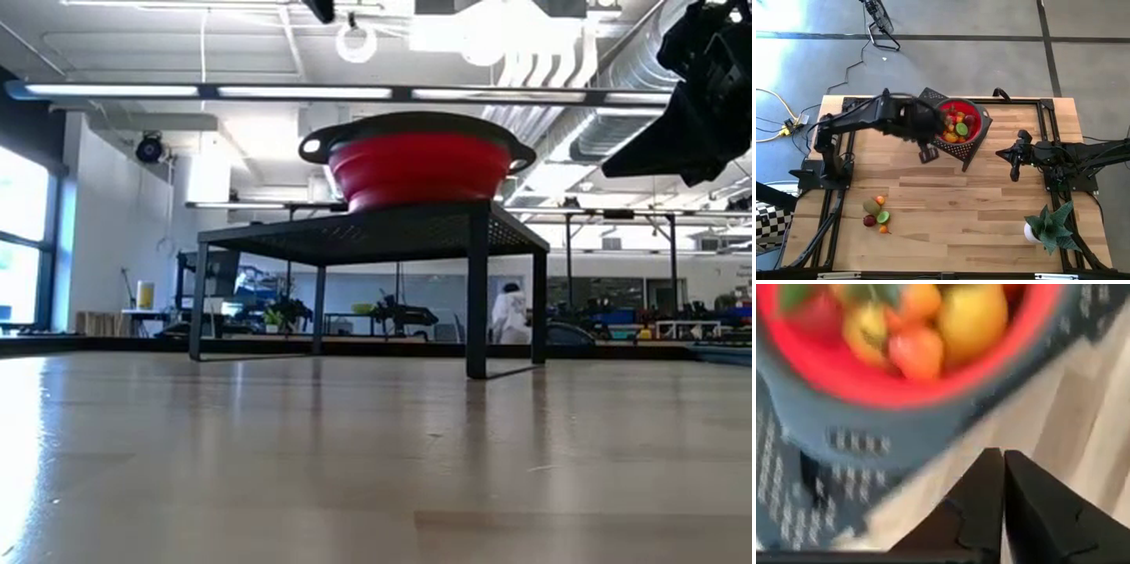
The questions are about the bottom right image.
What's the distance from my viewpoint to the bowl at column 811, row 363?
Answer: approximately 23.0 cm
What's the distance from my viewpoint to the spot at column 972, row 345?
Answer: approximately 23.5 cm
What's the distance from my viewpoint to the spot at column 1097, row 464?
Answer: approximately 38.1 cm
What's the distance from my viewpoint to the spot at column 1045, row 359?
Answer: approximately 26.5 cm
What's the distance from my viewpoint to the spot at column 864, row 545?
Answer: approximately 43.1 cm
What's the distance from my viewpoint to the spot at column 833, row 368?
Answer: approximately 23.2 cm
